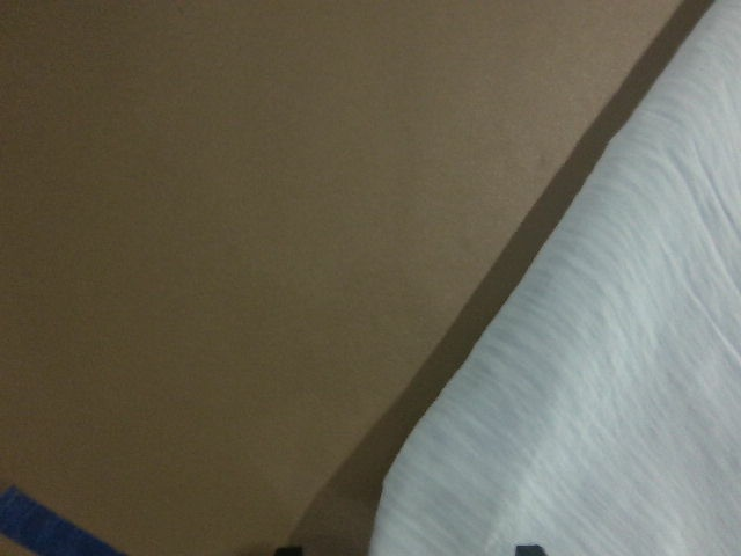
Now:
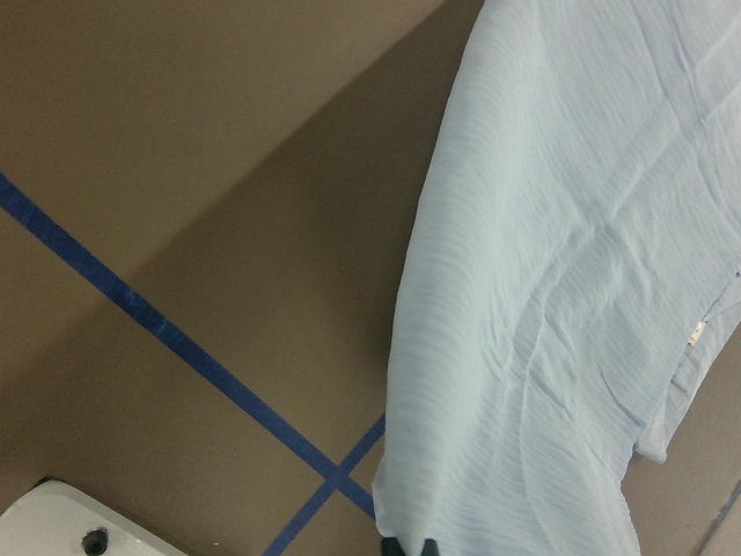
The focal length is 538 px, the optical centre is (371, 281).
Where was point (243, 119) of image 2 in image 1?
[401, 300]
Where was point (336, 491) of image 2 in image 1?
out of view
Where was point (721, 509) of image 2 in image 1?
out of view
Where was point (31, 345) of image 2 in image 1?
out of view
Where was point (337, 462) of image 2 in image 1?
out of view
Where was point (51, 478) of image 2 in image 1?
out of view
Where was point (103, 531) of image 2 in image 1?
out of view
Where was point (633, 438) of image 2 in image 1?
out of view
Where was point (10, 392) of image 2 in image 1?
out of view
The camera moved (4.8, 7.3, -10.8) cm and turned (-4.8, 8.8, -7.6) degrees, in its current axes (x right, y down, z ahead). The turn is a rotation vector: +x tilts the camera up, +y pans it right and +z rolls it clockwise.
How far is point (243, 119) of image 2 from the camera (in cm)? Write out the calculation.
In image 1: (401, 300)
Lens distortion: small
With the camera's turn undone = (401, 300) rotated by (4.8, -8.8, 7.6) degrees = (319, 253)
Parallax in y = 253 - 119 = 134 px
Pixels from centre = 253 - 281 = -28 px
Depth = (focal length * move down - pixels from centre * move ahead) / parallax = (538 * 7.3 - (-28) * (-10.8)) / 134 = (3927.4 - 302.4) / 134 = 3625 / 134 = 27.1 cm
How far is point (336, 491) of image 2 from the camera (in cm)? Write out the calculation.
In image 1: out of view, so can't triangulate
Depth ≈ 32.3 cm
